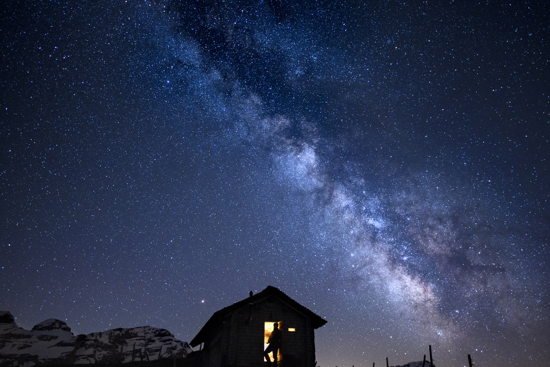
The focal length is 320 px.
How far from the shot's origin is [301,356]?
20932 mm

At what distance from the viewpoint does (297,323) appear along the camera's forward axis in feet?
72.0

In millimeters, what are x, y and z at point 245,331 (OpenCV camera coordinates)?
(-1917, 10168, 20331)

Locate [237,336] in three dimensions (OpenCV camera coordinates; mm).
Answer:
(-2382, 10339, 20007)

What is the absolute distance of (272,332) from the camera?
20.8 metres

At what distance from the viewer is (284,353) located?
807 inches

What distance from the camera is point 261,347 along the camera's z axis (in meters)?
20.2

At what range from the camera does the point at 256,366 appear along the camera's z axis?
64.0 ft

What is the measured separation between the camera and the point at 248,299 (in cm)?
2091

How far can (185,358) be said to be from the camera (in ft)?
116

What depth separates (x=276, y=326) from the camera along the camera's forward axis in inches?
839

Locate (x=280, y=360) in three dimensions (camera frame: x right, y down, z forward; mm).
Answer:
(392, 12045, 20064)
